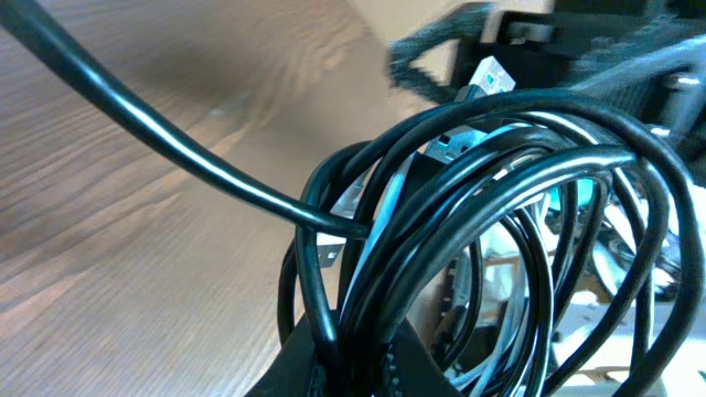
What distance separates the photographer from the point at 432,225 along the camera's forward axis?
0.277ft

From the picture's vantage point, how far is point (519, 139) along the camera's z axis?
0.294ft

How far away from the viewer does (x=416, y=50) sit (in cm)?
18.4

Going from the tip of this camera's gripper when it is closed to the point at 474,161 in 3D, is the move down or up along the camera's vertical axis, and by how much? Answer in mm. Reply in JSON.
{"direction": "up", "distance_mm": 43}

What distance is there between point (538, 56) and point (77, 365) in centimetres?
36.2

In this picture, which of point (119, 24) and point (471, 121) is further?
point (119, 24)

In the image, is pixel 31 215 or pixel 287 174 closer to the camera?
pixel 31 215

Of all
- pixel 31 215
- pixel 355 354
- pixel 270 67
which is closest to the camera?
pixel 355 354

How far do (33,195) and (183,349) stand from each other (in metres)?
0.168

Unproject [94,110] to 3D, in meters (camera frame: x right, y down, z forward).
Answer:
(-0.243, -0.082, 0.330)

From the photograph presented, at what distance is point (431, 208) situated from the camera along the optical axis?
0.085m

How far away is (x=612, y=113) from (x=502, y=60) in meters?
0.137

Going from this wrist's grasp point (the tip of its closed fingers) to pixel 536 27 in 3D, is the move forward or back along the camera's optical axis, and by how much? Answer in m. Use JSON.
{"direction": "forward", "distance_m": 0.102}

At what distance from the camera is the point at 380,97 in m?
0.728

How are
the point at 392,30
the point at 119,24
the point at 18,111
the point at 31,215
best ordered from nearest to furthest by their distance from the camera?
the point at 31,215, the point at 18,111, the point at 119,24, the point at 392,30

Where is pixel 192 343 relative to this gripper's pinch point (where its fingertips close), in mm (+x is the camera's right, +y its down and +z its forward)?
(-141, 92, 213)

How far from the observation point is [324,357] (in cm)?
7.4

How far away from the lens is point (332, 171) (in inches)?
3.79

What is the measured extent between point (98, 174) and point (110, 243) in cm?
6.3

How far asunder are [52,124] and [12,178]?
2.31 inches

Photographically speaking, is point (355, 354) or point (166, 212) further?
point (166, 212)

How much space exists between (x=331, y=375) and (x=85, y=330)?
278 mm

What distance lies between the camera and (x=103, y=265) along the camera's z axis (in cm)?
28.6

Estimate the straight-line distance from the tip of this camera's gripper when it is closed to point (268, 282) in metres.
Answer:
0.307

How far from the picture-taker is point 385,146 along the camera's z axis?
96 millimetres

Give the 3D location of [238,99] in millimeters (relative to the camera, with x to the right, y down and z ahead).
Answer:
(-151, -128, 460)

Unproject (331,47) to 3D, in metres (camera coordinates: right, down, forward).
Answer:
(-0.046, -0.285, 0.676)
